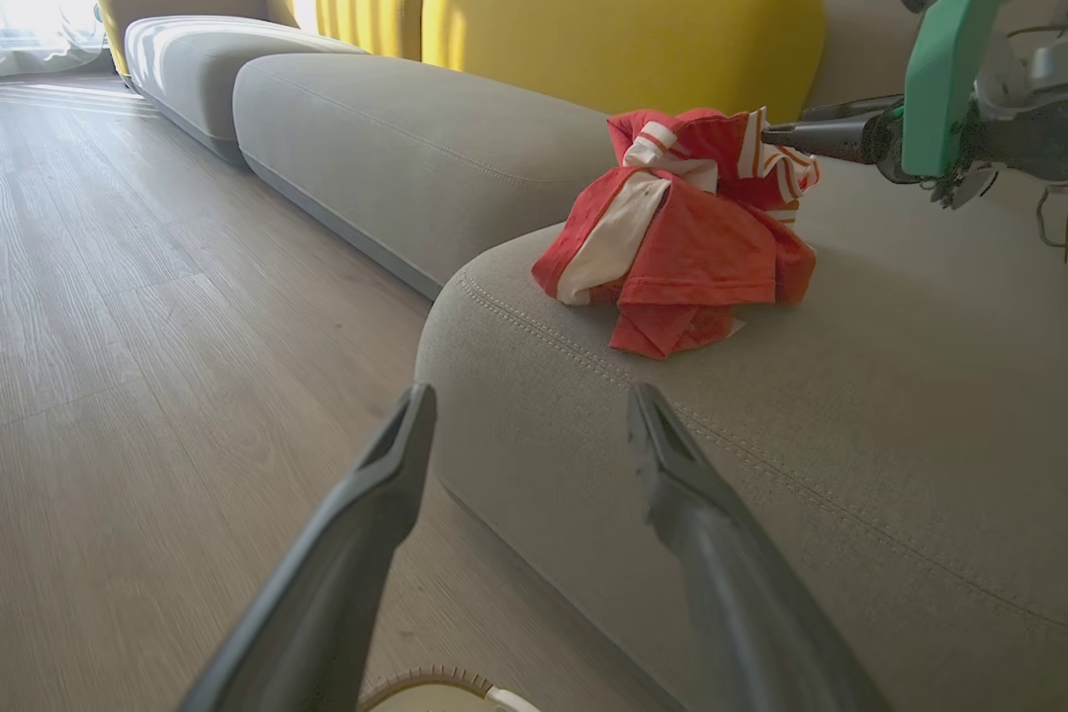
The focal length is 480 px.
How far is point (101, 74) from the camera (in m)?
2.502
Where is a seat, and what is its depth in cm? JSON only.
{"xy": [854, 396], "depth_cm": 33.8}
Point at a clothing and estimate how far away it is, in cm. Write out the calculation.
Pixel: (686, 227)
Endpoints: (632, 352), (755, 111)
Apparent size = sqrt((755 - 632)^2 + (352 - 111)^2) = 271 px
Real size ≈ 18.8 cm
Depth = focal length * real size / apparent size = 480 * 18.8 / 271 = 33.3 cm
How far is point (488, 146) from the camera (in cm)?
76.3
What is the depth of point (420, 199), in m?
0.830
